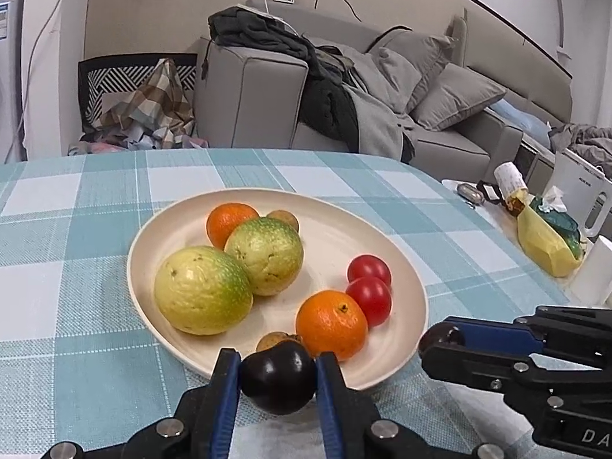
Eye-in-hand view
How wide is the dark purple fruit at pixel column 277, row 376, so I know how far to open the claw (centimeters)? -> 2.5 centimeters
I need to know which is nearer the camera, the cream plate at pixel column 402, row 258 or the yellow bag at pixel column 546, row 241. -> The cream plate
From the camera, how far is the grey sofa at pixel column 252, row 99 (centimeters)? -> 85.3 centimeters
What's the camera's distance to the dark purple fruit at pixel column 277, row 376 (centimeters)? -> 11.0 centimeters
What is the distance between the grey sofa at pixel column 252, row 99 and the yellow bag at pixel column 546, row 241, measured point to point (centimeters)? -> 76.3 centimeters
